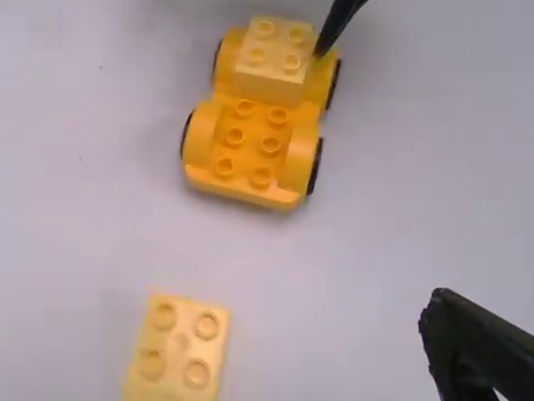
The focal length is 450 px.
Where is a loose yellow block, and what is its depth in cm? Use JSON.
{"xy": [175, 356], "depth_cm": 15.7}
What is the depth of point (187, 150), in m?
0.195
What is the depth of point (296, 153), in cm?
18.5
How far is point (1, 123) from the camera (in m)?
0.239
